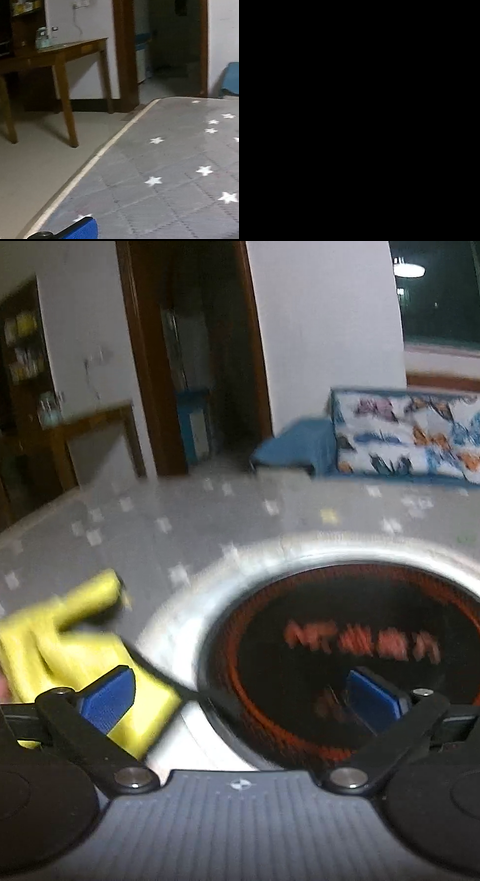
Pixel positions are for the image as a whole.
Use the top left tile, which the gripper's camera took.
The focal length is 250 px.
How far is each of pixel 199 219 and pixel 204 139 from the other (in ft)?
0.701

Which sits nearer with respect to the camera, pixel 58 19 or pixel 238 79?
pixel 238 79

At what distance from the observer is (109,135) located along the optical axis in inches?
90.75

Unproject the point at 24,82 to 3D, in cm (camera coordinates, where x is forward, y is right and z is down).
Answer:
(320.8, -127.9, -52.0)

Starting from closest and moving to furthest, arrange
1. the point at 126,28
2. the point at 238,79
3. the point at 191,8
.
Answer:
the point at 238,79 < the point at 126,28 < the point at 191,8

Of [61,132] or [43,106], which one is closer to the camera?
[61,132]

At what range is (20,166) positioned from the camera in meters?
2.021

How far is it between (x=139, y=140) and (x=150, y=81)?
3491 mm

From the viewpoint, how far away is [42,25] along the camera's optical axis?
2.917 metres

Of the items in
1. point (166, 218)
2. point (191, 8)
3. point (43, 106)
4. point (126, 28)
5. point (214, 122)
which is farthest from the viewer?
point (191, 8)

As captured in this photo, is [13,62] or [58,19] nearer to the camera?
[13,62]

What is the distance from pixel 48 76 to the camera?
9.749 ft

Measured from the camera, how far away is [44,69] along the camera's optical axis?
2.953 metres

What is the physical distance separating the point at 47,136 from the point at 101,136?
61.3cm

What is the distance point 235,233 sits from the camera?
0.235 m

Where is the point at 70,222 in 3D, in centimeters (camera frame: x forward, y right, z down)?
(29.7, -6.6, 12.6)

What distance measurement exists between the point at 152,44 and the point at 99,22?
190.9cm

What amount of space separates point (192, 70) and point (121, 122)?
73.92 inches

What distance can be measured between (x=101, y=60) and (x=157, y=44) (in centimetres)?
207.8

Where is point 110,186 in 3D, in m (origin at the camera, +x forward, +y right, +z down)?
(0.359, -0.014, 0.096)

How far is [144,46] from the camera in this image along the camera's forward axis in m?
3.641

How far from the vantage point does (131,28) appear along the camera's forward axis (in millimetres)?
2602

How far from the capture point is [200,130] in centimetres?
49.5
